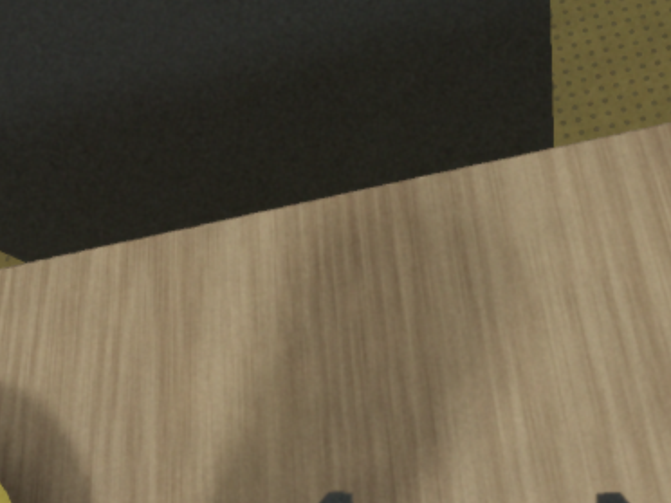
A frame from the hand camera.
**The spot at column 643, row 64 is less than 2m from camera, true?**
Yes

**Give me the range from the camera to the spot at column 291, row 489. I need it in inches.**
I'd estimate 8.8in.

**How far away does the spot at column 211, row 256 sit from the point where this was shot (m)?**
I'd say 0.273m.

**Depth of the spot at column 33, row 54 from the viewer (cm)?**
That's 66.9cm.

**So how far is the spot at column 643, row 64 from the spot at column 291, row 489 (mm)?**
Approximately 1261mm.

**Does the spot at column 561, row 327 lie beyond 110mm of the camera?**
Yes

